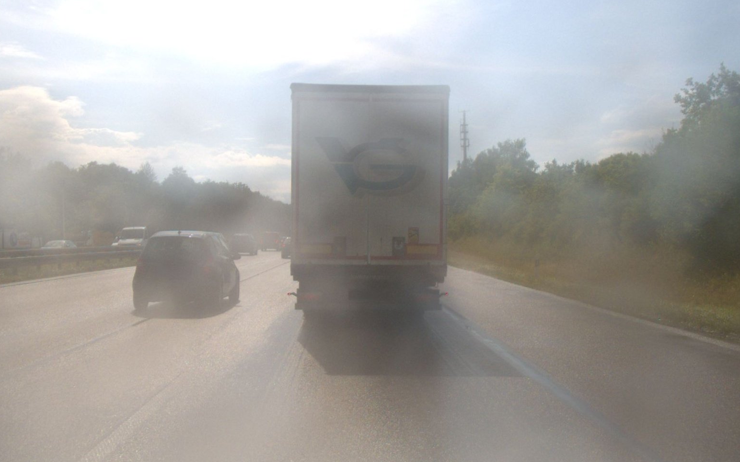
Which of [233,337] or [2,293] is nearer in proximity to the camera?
[233,337]

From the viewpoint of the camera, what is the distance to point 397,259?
12.4 m

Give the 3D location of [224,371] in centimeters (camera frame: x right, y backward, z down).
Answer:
(-162, -860, 149)

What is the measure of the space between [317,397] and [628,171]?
3597cm

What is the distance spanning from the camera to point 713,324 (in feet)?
44.9

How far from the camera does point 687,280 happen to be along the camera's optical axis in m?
27.2

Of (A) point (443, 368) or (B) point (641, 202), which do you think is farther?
(B) point (641, 202)

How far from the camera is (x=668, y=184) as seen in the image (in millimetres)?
29216

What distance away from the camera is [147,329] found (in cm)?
1257

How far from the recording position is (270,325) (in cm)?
1225

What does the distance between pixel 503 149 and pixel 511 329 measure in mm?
2965

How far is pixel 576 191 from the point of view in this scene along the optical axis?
50.7 meters

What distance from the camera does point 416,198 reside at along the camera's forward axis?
40.9ft

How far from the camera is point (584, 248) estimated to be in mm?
43476

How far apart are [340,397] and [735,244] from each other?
883 inches

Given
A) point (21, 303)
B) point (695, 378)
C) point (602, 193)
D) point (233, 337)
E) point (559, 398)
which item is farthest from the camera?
point (602, 193)

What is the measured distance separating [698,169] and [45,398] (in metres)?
25.8

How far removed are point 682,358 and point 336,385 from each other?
191 inches

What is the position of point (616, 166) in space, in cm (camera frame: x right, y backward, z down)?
(1360, -4279, -341)

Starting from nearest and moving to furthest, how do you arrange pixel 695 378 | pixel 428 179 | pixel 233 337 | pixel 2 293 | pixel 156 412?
pixel 156 412 → pixel 695 378 → pixel 233 337 → pixel 428 179 → pixel 2 293

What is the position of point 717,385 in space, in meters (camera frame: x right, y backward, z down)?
(3.69, -8.22, 1.56)

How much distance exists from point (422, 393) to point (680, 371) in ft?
10.9
